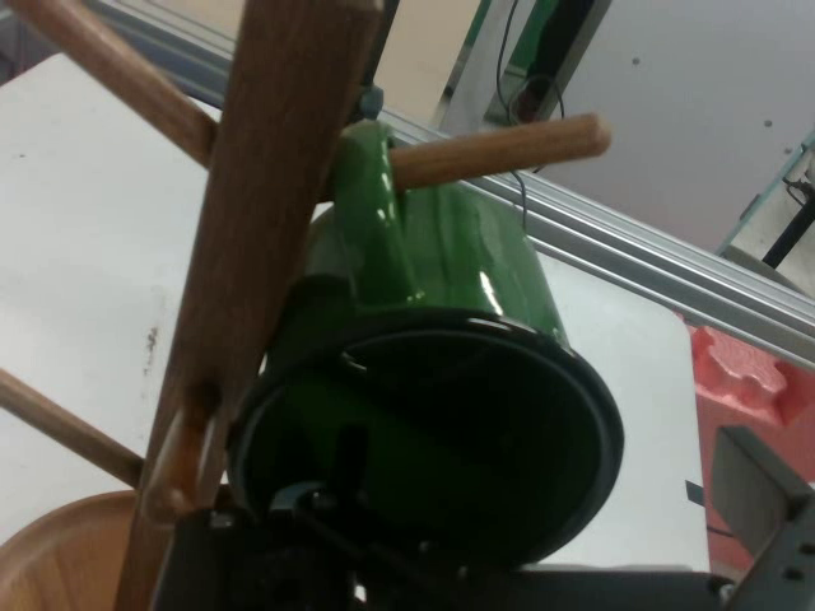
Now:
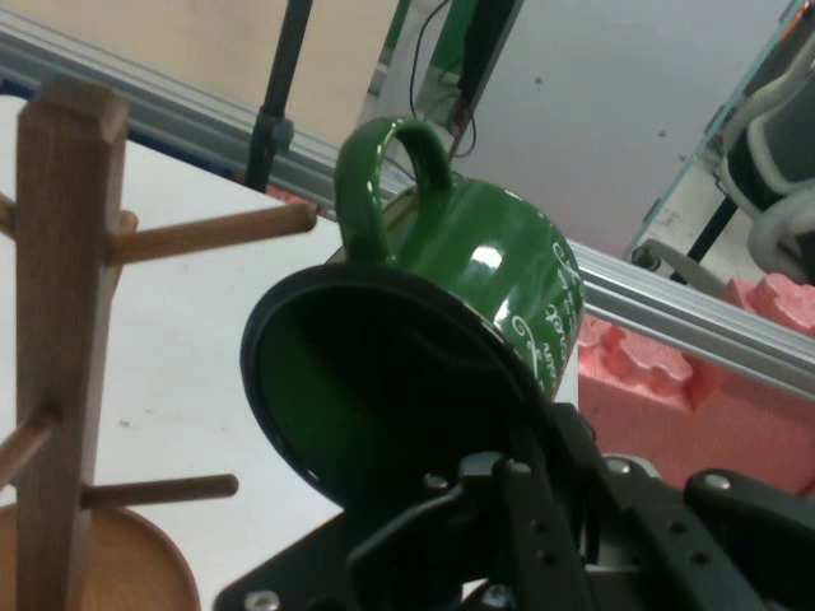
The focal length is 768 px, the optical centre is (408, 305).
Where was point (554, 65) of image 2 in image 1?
[655, 45]
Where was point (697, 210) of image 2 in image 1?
[768, 216]
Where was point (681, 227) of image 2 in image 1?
[753, 234]
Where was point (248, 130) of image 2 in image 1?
hidden
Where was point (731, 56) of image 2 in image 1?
out of view
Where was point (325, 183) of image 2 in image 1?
hidden
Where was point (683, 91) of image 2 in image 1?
[795, 77]
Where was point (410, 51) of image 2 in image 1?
[500, 26]
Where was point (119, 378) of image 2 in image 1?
hidden
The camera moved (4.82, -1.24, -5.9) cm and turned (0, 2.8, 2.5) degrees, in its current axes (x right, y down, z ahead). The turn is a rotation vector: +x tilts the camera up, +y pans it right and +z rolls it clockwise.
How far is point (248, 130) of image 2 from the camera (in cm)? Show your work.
Same point in image 1: hidden, so can't triangulate
Estimated depth ≈ 91.2 cm
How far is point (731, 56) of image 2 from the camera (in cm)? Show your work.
Same point in image 1: out of view, so can't triangulate
Estimated depth ≈ 99.1 cm
